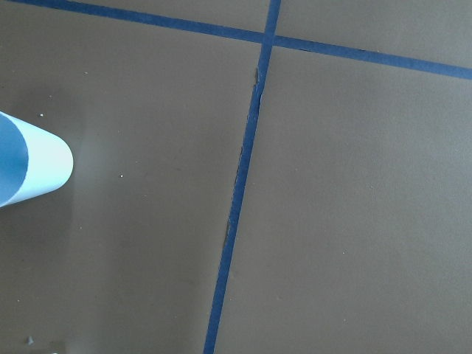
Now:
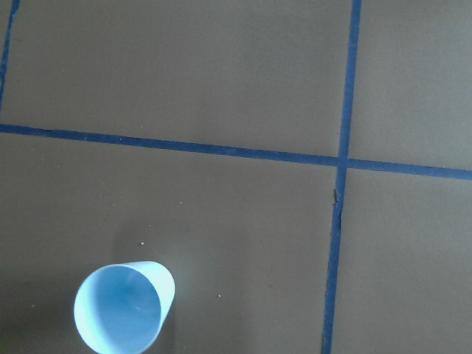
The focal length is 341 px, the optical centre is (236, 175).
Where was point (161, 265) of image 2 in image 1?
[60, 138]
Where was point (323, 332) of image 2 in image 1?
[229, 220]
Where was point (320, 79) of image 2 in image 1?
out of view
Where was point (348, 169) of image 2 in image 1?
[274, 47]
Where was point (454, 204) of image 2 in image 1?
[384, 93]
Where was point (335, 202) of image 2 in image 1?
[256, 83]
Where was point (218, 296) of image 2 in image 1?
[121, 176]
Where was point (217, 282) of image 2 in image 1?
[120, 161]
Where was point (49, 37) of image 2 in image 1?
out of view
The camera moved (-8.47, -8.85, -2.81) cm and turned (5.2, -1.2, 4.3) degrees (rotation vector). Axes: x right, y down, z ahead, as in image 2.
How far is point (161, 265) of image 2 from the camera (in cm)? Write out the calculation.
Same point in image 1: (60, 138)
Lens distortion: small
With the camera's turn undone = (60, 138) rotated by (-5.2, 1.2, -4.3) degrees = (69, 182)
Shift in x = 69 − 161 = -92 px
Pixels from centre = 69 − 236 = -167 px
Depth = (focal length × move right − pixels from centre × move ahead) ÷ shift = (341 × (-8.47) − (-167) × (-2.81)) ÷ (-92) = (-2888.27 − 469.27) ÷ (-92) = -3357.54 ÷ (-92) = 36.5 cm
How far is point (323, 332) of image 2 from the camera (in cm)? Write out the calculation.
Same point in image 1: (229, 220)
Lens distortion: small
With the camera's turn undone = (229, 220) rotated by (-5.2, 1.2, -4.3) degrees = (241, 252)
Shift in x = 241 − 323 = -82 px
Pixels from centre = 241 − 236 = 5 px
Depth = (focal length × move right − pixels from centre × move ahead) ÷ shift = (341 × (-8.47) − 5 × (-2.81)) ÷ (-82) = (-2888.27 − (-14.05)) ÷ (-82) = -2874.22 ÷ (-82) = 35.1 cm
